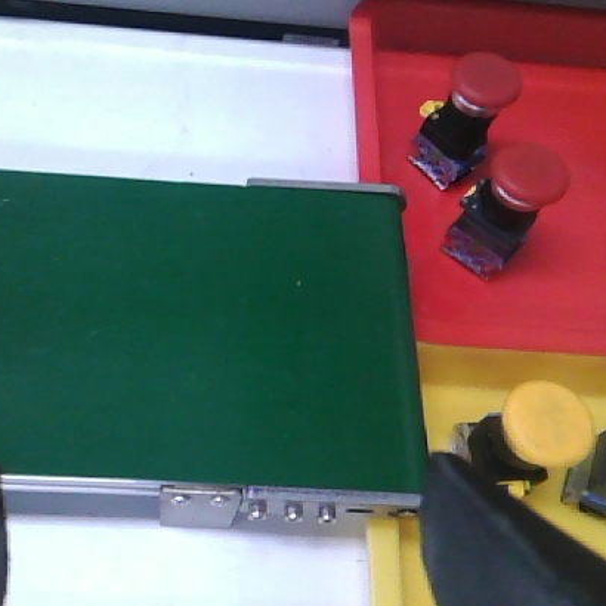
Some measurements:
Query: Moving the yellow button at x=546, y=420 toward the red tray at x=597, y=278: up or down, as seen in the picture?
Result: up
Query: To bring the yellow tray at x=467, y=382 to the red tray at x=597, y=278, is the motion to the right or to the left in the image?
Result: right
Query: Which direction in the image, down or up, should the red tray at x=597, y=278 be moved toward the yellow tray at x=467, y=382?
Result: down
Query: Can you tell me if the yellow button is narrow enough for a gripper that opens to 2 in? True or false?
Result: true
